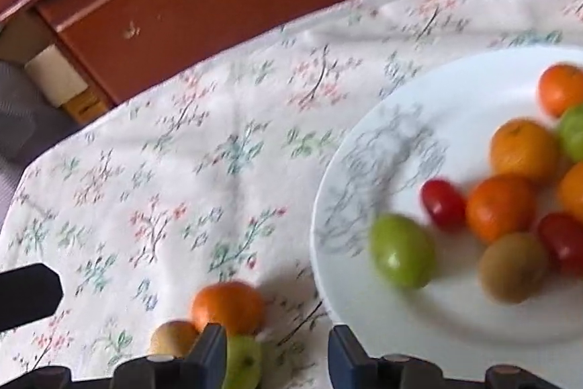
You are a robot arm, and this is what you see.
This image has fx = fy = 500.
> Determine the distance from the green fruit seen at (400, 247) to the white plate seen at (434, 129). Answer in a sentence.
The green fruit seen at (400, 247) and the white plate seen at (434, 129) are 90 mm apart.
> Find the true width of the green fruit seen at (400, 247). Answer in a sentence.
To grasp the green fruit seen at (400, 247), the gripper must open about 27 mm.
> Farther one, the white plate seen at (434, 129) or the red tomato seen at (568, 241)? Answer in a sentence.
Given the white plate seen at (434, 129) and the red tomato seen at (568, 241), the farther one from the lens is the white plate.
